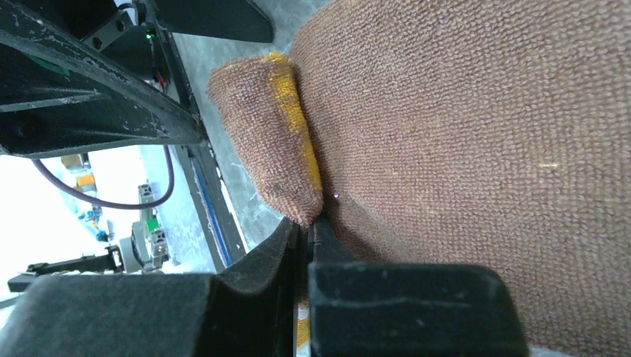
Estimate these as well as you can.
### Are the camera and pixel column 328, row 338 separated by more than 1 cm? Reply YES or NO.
YES

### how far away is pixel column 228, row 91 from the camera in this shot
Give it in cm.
12.6 cm

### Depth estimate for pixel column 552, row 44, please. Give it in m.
0.070 m

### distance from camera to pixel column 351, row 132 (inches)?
4.7 in

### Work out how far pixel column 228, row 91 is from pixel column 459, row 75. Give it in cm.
8.4 cm

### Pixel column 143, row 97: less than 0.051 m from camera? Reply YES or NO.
NO

